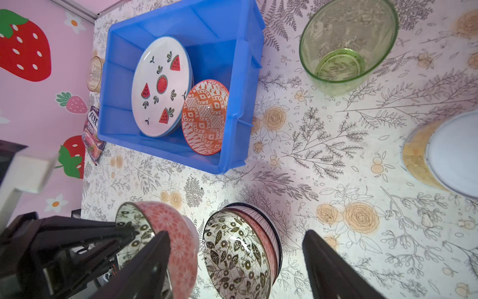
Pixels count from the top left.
[request] If this photo were printed and then turned round through a full circle, which side would the watermelon plate at [161, 85] be on, left or right?
[reply] left
[request] Does the left half of the photo contain more or less of the watermelon plate at [161, 85] than the right half?
[reply] more
